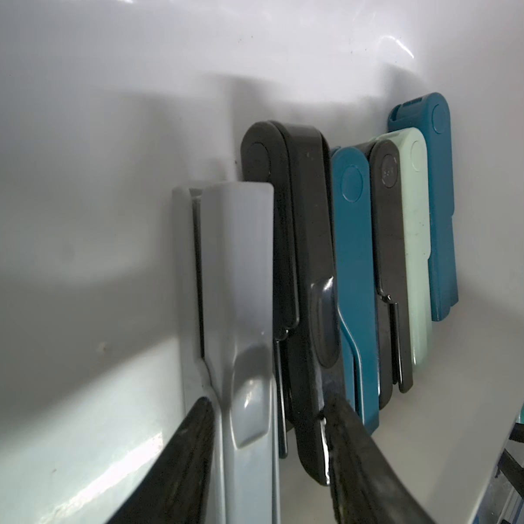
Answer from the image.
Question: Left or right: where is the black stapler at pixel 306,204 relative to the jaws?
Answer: Should be right.

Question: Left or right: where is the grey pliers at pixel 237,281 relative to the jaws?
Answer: Should be left.

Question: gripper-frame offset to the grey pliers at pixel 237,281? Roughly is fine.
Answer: Measured from the fingertips in the gripper's frame, the grey pliers at pixel 237,281 lies 1 centimetre left, 4 centimetres up and 1 centimetre forward.

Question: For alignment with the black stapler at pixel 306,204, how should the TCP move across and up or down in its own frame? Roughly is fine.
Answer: The gripper should go 1 centimetre to the right and 5 centimetres up.

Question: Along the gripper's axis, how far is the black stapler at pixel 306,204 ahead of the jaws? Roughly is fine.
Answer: Something like 4 centimetres.

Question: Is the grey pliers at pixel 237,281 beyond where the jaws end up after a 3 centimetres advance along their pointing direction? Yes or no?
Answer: no

